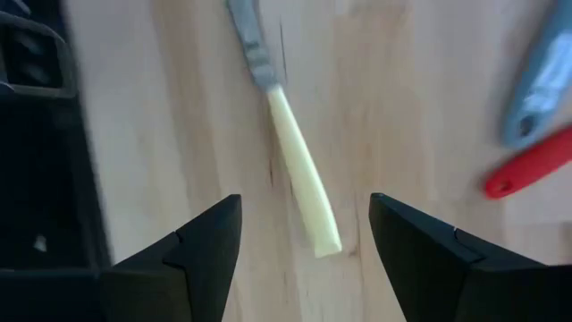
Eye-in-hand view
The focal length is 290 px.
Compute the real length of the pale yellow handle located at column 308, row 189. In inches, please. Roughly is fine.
4 inches.
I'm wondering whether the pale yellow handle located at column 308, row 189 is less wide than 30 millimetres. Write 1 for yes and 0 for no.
1
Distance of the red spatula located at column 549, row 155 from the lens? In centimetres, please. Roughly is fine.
16 centimetres.
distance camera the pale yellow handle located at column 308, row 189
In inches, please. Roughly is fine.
7 inches.
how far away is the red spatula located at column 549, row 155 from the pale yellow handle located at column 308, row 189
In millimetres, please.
138 millimetres.
